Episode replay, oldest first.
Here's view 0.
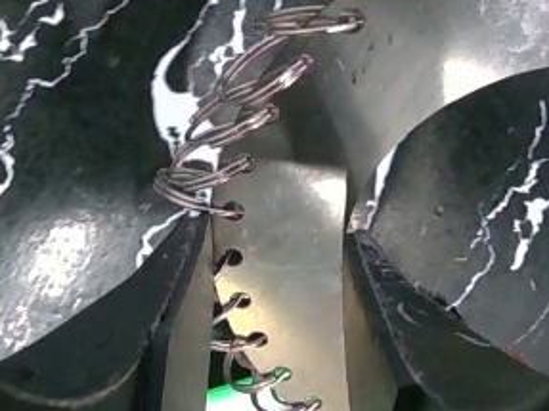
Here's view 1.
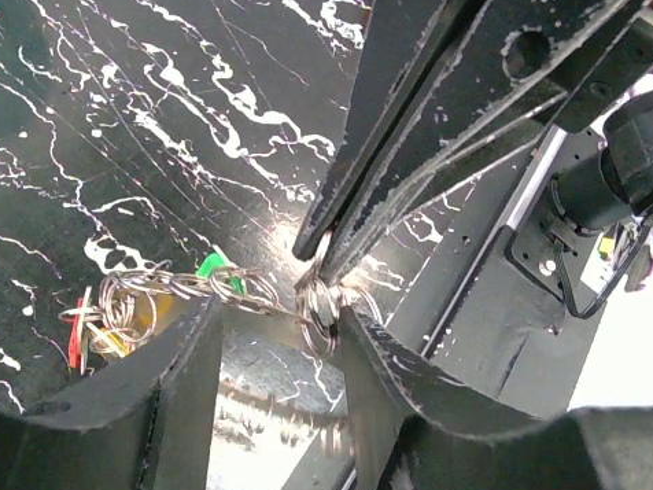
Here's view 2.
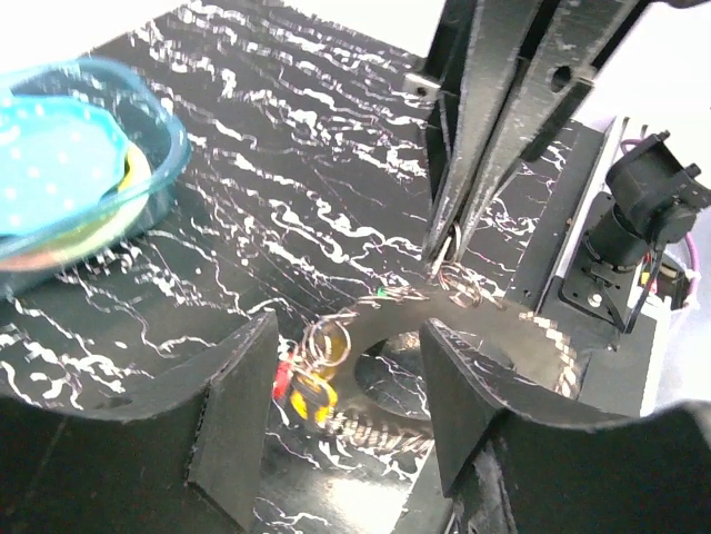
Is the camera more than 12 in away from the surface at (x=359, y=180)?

yep

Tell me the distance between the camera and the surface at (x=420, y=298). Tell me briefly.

Maybe 7.3 in.

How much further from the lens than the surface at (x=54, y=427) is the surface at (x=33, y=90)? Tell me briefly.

Just about 17.8 in.

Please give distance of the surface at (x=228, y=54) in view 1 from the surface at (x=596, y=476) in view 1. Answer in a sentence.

The distance is about 17.9 in.

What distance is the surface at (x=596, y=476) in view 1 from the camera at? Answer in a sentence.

The surface at (x=596, y=476) in view 1 sits about 1.5 in away.

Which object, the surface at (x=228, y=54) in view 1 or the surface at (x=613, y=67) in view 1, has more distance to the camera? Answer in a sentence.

That's the surface at (x=228, y=54) in view 1.

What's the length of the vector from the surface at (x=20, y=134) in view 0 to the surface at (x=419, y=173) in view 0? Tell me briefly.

Approximately 4.7 in.

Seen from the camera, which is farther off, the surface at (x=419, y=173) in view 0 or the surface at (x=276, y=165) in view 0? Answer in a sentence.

The surface at (x=419, y=173) in view 0 is deeper.

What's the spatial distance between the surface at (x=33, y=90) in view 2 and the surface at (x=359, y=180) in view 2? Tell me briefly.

Around 15.4 in, point to point.

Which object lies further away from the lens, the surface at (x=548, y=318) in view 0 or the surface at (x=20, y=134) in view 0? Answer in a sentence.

It would be the surface at (x=548, y=318) in view 0.

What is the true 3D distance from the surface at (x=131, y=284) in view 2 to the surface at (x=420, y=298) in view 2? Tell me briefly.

Straight line: 14.1 in.

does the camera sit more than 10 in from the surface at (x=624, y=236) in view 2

yep

